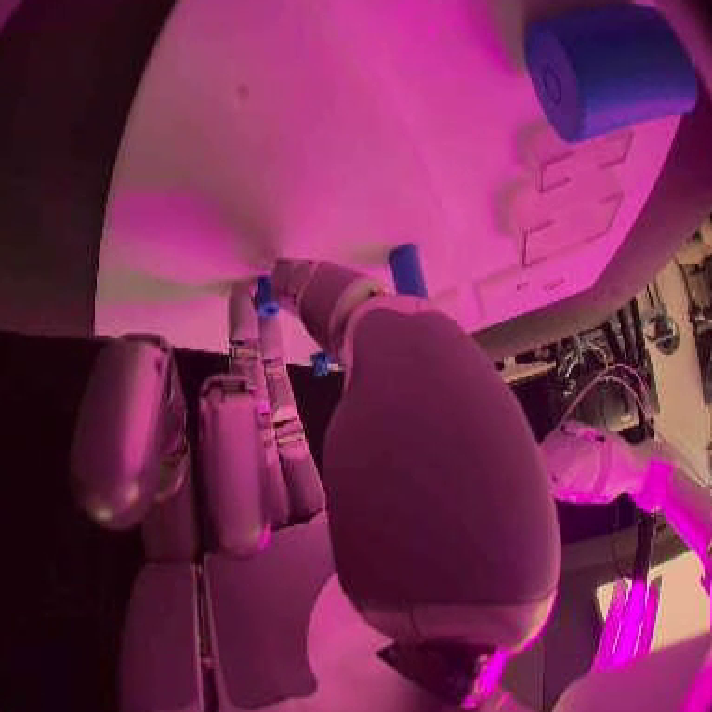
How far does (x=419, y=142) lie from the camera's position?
3.11 inches

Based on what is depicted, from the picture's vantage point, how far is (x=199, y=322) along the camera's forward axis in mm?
155

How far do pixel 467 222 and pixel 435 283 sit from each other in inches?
2.34

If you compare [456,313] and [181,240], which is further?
[456,313]

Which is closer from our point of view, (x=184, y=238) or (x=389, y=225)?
(x=184, y=238)

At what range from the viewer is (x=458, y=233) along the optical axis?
0.130 meters

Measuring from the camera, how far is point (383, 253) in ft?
0.447

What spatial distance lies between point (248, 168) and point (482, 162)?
94mm

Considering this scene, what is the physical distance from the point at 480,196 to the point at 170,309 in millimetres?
184

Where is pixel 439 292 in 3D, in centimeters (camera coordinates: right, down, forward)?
(6.8, -4.1, 19.6)

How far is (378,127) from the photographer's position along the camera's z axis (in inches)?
2.82

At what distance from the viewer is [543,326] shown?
1.305ft

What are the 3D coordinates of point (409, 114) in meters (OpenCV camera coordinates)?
(0.019, -0.065, 0.069)

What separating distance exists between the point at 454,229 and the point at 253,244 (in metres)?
0.105

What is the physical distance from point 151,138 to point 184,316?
0.113 meters

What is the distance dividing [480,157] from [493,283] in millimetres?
128

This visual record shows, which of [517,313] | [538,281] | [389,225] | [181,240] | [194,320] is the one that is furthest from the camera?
[517,313]

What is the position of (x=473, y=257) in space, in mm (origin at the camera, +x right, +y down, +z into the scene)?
(81, -54, 157)

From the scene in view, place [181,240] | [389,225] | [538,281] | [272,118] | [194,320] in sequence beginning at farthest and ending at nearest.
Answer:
[538,281], [194,320], [389,225], [181,240], [272,118]

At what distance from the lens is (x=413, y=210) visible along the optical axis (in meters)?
0.111

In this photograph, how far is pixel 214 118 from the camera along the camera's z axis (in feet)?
0.175

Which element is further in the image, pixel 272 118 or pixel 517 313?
pixel 517 313

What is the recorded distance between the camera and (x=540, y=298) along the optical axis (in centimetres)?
25.0
